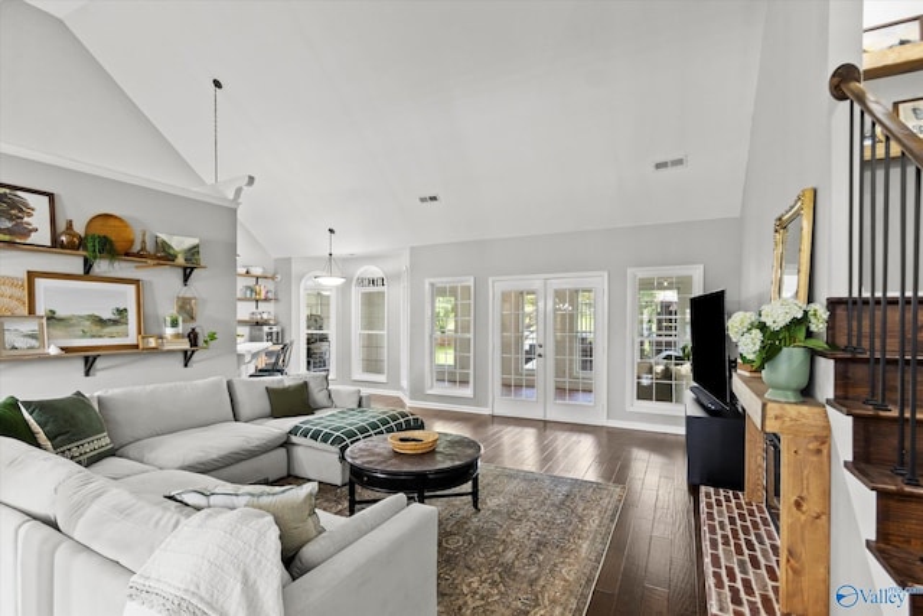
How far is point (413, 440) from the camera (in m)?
3.154
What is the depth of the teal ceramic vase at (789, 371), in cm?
195.5
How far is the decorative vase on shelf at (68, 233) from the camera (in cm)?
384.1
